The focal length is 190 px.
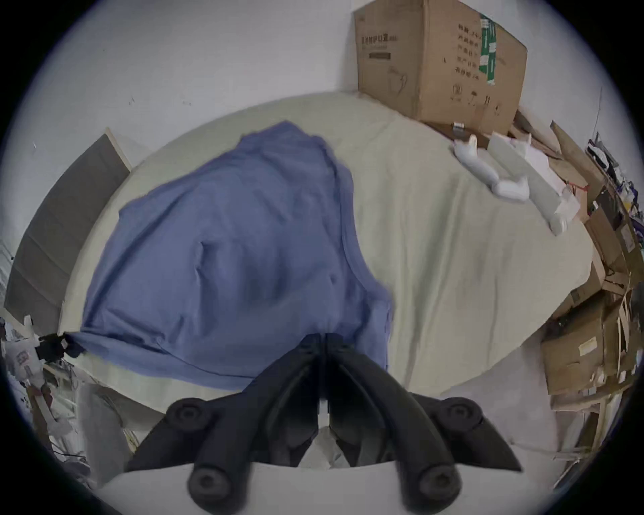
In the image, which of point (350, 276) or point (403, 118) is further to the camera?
point (403, 118)

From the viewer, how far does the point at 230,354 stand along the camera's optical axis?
0.154 metres

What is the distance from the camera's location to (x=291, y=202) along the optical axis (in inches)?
9.95

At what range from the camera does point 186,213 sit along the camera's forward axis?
0.253 metres

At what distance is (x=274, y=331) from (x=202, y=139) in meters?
0.772

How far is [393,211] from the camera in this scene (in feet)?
0.788

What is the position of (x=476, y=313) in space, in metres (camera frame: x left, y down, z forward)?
(-0.169, 0.061, 0.158)

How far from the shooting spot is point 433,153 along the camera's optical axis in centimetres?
32.6

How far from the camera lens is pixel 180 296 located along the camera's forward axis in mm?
185

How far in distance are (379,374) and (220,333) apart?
0.161m

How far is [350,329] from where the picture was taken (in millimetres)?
164

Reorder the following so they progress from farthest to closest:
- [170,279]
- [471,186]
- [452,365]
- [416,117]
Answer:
1. [416,117]
2. [471,186]
3. [170,279]
4. [452,365]

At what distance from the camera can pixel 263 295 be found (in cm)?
18.7

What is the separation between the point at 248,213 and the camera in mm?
249

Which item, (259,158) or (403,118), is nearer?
(259,158)

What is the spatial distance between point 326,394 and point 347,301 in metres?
0.102

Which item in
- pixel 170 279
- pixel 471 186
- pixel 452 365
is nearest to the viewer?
pixel 452 365

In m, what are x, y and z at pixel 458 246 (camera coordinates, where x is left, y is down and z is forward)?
(-0.173, -0.014, 0.201)

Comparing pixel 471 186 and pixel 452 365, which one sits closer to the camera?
pixel 452 365

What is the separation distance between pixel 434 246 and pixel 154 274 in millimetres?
375

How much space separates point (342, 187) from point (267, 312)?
198 millimetres

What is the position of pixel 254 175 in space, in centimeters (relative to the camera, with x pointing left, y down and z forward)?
(11.3, -13.9, 28.8)

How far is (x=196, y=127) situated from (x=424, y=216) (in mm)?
1206
